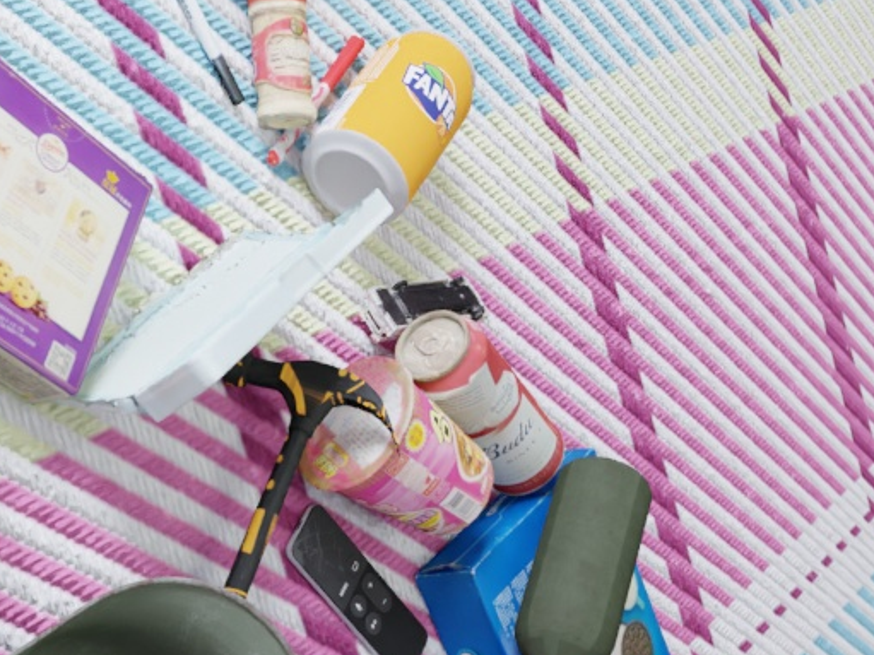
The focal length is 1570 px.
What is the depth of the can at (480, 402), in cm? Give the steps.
Opposite edges: (418, 317), (547, 484)
True size across the view ≈ 15.1 cm
Size in pixels = √((547 - 418)² + (484 - 317)²) = 211 px
Depth = focal length × true size / size in pixels = 1570 × 15.1 / 211 = 112.4 cm
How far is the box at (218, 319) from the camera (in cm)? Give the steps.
Opposite edges: (138, 411), (375, 190)
True size across the view ≈ 18.7 cm
Size in pixels = √((375 - 138)² + (411 - 190)²) = 324 px
Depth = focal length × true size / size in pixels = 1570 × 18.7 / 324 = 90.6 cm
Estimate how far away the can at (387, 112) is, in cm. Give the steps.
Opposite edges: (457, 46), (326, 211)
True size across the view ≈ 14.6 cm
Size in pixels = √((457 - 326)² + (211 - 46)²) = 211 px
Depth = focal length × true size / size in pixels = 1570 × 14.6 / 211 = 108.6 cm
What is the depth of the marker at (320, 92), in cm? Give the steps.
Opposite edges: (363, 38), (268, 166)
True size across the view ≈ 11.0 cm
Size in pixels = √((363 - 268)² + (166 - 38)²) = 159 px
Depth = focal length × true size / size in pixels = 1570 × 11.0 / 159 = 108.6 cm
